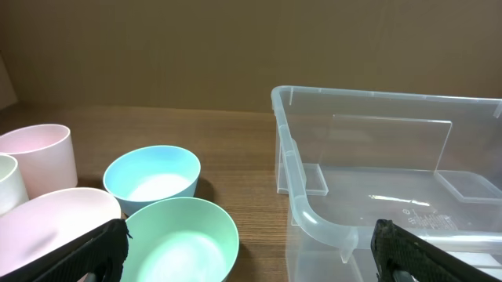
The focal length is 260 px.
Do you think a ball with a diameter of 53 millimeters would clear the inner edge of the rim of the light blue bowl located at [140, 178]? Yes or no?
yes

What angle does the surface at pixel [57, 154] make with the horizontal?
84°

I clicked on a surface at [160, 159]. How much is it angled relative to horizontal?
75°

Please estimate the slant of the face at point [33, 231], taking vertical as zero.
19°

